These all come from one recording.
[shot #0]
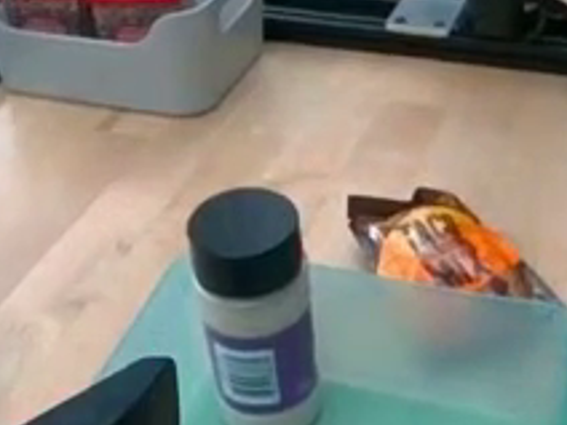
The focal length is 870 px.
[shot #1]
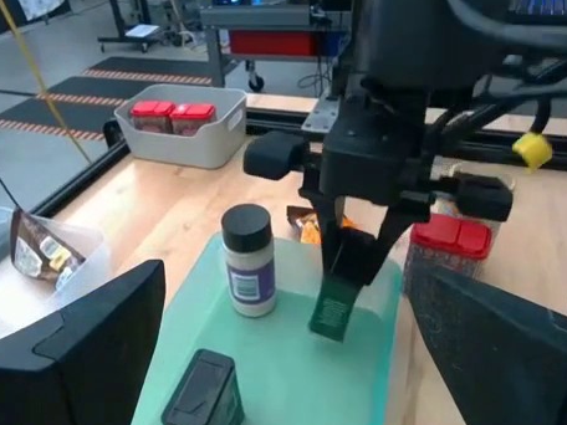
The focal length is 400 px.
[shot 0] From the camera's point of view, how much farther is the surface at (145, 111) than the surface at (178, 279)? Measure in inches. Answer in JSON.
{"estimate_in": 9.7}
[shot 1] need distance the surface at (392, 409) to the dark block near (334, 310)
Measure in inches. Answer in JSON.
{"estimate_in": 3.7}
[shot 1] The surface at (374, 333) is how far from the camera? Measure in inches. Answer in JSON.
{"estimate_in": 15.4}
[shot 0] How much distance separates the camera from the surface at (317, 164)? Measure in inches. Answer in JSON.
{"estimate_in": 22.4}
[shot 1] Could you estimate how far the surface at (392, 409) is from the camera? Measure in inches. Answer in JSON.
{"estimate_in": 13.2}
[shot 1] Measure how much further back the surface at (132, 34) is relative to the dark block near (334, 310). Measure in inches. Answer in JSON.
{"estimate_in": 149.3}
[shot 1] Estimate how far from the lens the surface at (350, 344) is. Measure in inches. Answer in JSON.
{"estimate_in": 15.1}
